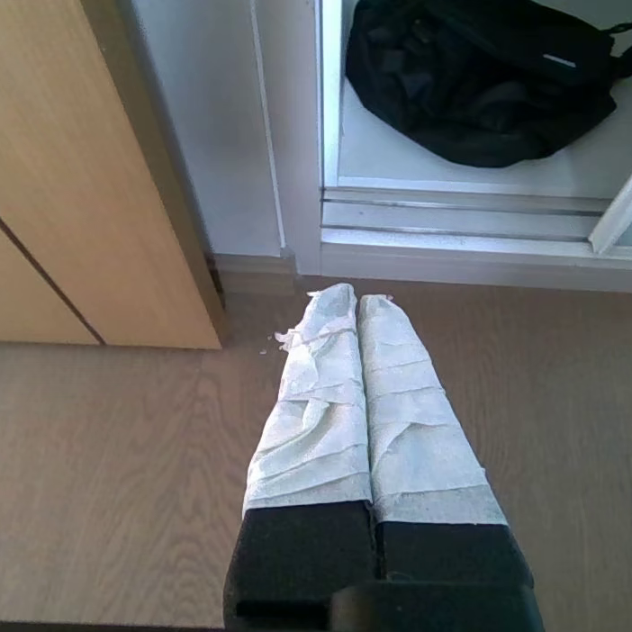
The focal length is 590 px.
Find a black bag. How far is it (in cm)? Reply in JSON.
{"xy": [484, 73], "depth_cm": 77.0}
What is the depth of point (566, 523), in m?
0.68
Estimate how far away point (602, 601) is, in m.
0.64
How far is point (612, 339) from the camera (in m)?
0.77
